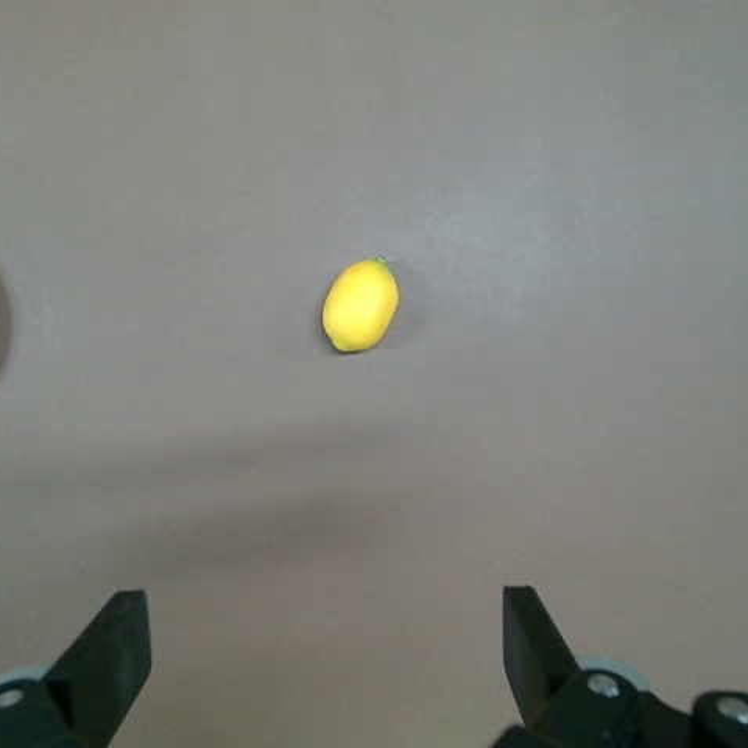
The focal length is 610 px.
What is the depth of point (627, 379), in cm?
58.3
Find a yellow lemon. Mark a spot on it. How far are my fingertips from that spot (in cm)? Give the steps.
Where the fingertips would meet: pixel (327, 595), depth ≈ 16.4 cm
Yellow lemon: pixel (360, 303), depth ≈ 53.0 cm
Forward = object depth − fingertip depth = 53.0 − 16.4 = 36.6 cm
Right of the fingertips ≈ 0.5 cm
Down from the fingertips ≈ -12.4 cm
Straight-line distance = √(forward² + right² + down²) = √(36.6² + 0.5² + (-12.4)²) = 38.6 cm
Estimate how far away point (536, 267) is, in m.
0.57
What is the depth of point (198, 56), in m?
0.56
